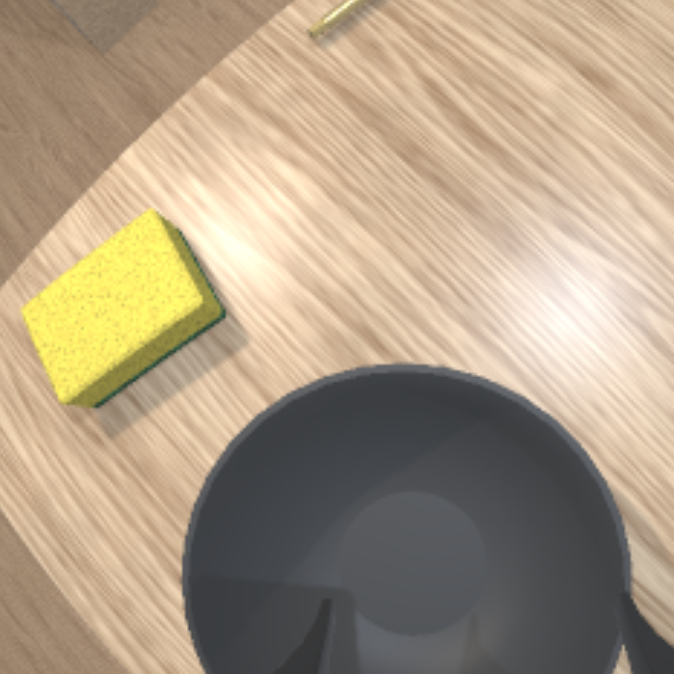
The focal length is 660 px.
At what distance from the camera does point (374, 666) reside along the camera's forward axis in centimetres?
27.3

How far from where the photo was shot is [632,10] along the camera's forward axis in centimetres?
31.3

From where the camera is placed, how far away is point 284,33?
345 millimetres

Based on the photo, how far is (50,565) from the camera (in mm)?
320

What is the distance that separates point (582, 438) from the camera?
0.283m

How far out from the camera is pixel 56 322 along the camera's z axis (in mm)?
301

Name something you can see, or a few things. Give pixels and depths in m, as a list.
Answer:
- bowl (415, 568): 0.284 m
- sponge (120, 310): 0.295 m

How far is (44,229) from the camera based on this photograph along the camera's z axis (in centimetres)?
137.2

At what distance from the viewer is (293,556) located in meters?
0.286
